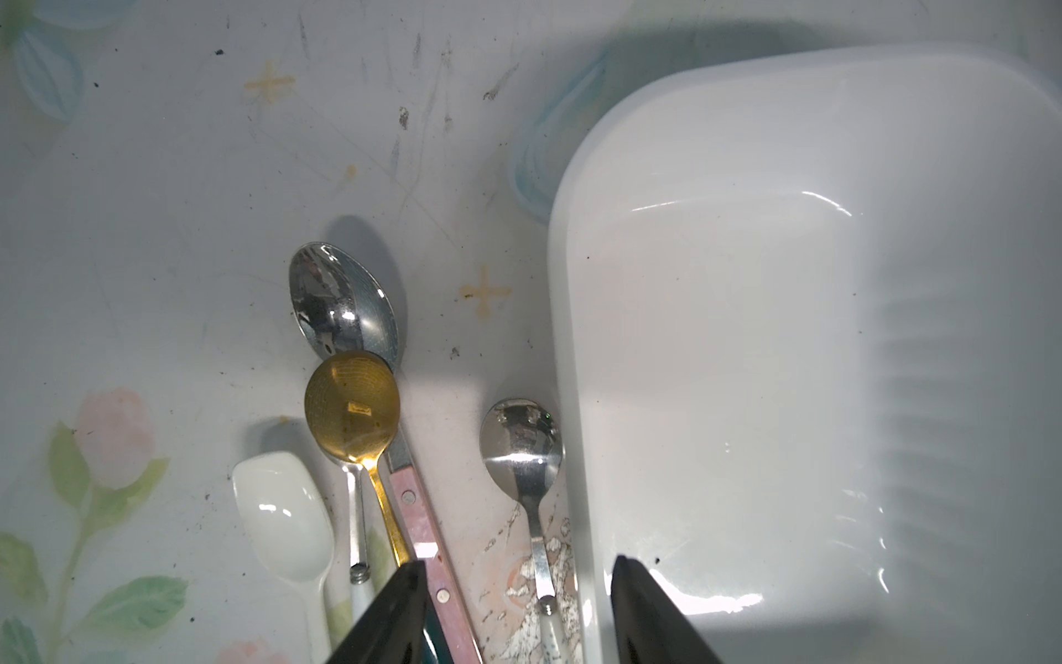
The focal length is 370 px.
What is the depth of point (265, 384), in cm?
17.8
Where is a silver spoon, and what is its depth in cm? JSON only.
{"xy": [521, 448], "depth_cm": 15.5}
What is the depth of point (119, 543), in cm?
18.1
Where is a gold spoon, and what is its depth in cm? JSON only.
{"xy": [352, 390], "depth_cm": 16.2}
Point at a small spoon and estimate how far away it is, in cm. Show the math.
Pixel: (278, 499)
Edges: (260, 455), (326, 625)
Size in the image = √((326 − 260)² + (625 − 455)²) = 182 px
Physical size ≈ 8.2 cm
Distance = focal length × physical size ÷ size in the image = 370 × 8.2 ÷ 182 = 16.7 cm
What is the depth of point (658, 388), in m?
0.17
